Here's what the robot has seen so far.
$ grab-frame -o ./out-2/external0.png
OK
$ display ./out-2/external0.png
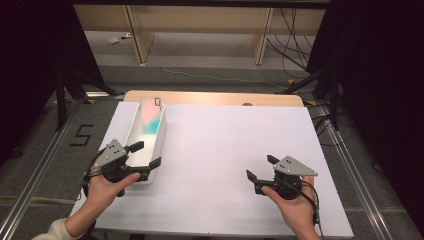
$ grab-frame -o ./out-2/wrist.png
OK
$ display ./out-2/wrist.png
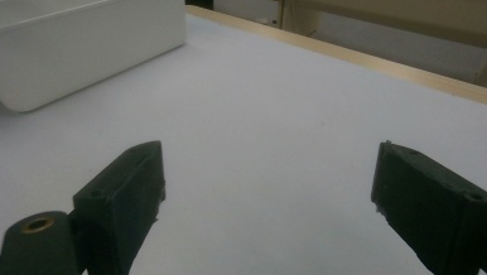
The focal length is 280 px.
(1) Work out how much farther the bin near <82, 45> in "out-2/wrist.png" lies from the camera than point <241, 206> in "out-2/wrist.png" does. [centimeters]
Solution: 9.5
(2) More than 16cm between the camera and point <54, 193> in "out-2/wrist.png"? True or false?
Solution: True.
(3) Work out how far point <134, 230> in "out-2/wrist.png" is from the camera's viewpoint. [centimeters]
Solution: 7.4
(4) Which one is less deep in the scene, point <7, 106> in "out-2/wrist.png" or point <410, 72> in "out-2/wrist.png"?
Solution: point <7, 106> in "out-2/wrist.png"
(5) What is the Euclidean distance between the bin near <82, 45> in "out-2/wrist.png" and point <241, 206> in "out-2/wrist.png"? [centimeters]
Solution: 26.9
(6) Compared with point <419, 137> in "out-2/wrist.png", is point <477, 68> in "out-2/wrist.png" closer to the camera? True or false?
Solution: False.
